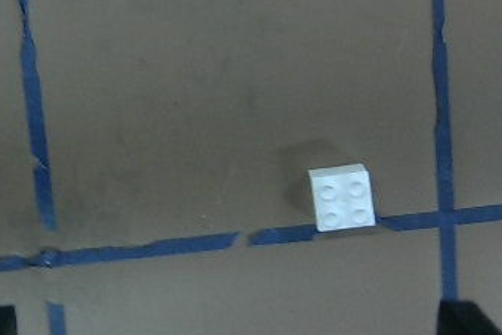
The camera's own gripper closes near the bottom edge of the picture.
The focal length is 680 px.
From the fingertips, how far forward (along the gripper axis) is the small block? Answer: Estimated 8.7 in.
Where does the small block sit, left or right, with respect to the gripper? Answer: Right, as far as I can tell.
